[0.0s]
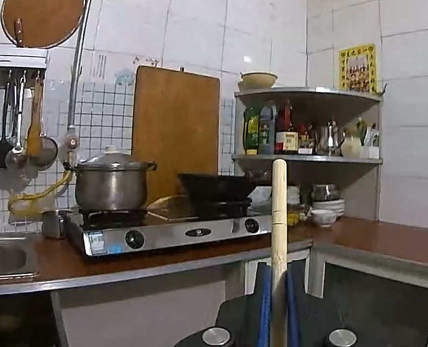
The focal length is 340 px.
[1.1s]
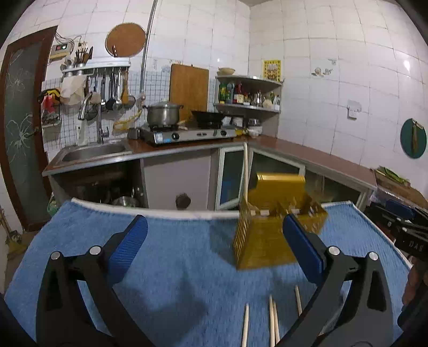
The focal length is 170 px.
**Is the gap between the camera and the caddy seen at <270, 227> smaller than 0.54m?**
yes

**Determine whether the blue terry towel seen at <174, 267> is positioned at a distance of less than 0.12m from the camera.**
no

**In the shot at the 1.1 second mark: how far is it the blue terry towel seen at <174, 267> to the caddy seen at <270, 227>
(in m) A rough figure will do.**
approximately 0.2m

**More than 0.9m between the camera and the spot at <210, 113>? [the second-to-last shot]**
yes

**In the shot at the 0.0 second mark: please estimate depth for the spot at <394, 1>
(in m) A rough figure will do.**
approximately 1.4m

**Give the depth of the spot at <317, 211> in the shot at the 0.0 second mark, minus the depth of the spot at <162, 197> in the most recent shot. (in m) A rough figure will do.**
0.4m

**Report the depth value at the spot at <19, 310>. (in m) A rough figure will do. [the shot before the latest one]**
approximately 0.8m

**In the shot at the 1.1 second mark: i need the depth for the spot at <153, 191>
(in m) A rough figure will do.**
approximately 1.0m

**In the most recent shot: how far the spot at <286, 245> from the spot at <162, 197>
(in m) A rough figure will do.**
approximately 1.0m

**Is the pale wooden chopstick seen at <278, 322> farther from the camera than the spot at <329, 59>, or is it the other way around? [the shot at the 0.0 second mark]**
the spot at <329, 59>

